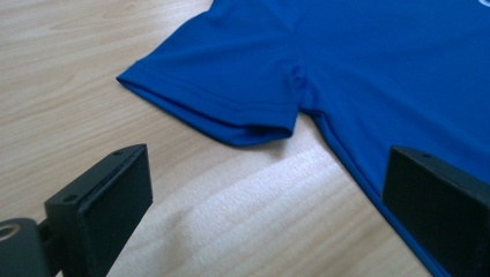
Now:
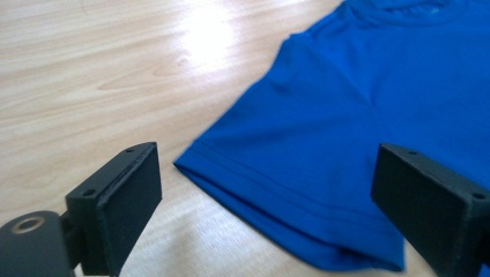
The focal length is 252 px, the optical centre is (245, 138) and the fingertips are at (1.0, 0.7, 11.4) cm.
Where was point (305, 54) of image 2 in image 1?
out of view
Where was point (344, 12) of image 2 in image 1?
out of view
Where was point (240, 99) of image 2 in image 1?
[179, 31]
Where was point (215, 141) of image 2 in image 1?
[155, 62]
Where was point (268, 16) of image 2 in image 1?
out of view
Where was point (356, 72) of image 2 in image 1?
[284, 9]
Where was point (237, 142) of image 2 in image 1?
[174, 62]
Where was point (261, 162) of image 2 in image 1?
[194, 76]
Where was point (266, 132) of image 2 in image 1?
[200, 54]
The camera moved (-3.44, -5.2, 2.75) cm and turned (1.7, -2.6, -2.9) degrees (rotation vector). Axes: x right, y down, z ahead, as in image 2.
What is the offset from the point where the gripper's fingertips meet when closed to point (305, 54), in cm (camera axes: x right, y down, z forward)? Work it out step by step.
Same point in image 1: out of view, so can't triangulate
Depth by eye ~ 18.7 cm
Right of the camera = (x - centre x) * depth / focal length = (305 - 245) * 18.7 / 252 = 4.5 cm
Down from the camera = (y - centre y) * depth / focal length = (54 - 138) * 18.7 / 252 = -6.2 cm
From the fingertips = (right, down, depth) - fingertips = (4.5, -6.2, 18.7) - (1.0, 0.7, 11.4) = (3.5, -6.9, 7.3) cm
If I closed now, would that point be between the fingertips? no
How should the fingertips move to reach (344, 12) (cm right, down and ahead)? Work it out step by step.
Same point in image 1: out of view, so can't triangulate
Depth by eye ~ 22.1 cm
Right of the camera ~ 8.9 cm
Down from the camera ~ -11.2 cm
From the fingertips = (right, down, depth) - fingertips = (8.9, -11.2, 22.1) - (1.0, 0.7, 11.4) = (7.9, -11.9, 10.7) cm
If I closed now, would that point be between the fingertips? no
